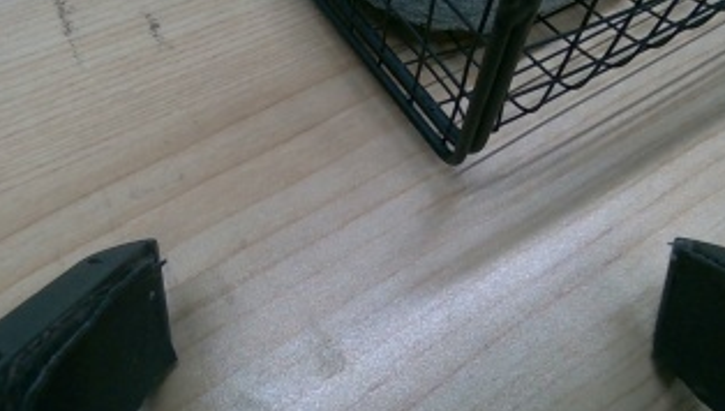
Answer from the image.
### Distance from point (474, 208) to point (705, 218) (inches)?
Around 2.0 in

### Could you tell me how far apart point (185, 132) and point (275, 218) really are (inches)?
Around 1.3 in

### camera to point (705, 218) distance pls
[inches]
Around 4.4 in

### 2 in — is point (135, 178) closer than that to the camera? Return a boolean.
False

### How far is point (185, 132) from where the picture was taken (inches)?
Around 4.8 in

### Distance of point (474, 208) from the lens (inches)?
Around 4.4 in

